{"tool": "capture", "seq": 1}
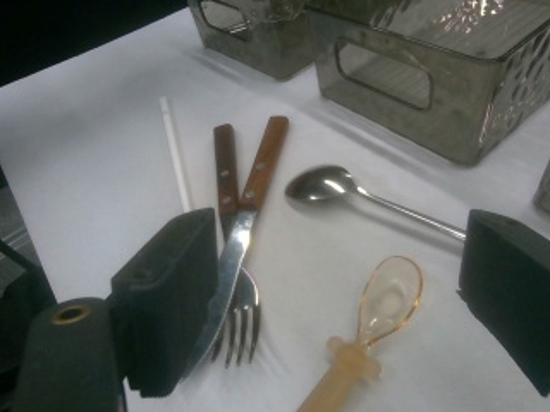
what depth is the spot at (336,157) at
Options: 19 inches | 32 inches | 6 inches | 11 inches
11 inches
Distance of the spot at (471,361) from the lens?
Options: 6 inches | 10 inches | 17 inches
6 inches
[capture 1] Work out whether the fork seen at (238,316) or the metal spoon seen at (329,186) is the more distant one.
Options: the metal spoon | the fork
the metal spoon
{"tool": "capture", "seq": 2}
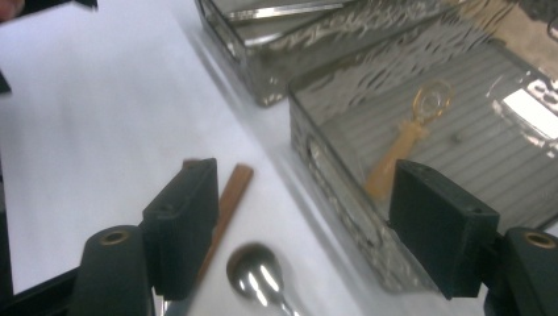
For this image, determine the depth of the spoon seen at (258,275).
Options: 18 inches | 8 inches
8 inches
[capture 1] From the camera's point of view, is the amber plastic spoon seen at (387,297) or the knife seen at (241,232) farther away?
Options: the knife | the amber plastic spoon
the knife
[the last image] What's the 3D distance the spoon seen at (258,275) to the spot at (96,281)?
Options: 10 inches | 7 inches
7 inches
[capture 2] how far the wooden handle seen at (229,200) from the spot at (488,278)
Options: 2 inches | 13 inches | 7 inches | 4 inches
7 inches
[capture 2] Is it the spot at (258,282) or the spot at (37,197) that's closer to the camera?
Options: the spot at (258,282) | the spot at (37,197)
the spot at (258,282)
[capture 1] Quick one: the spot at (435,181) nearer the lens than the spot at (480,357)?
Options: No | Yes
No
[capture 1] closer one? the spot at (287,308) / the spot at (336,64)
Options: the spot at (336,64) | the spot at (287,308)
the spot at (287,308)
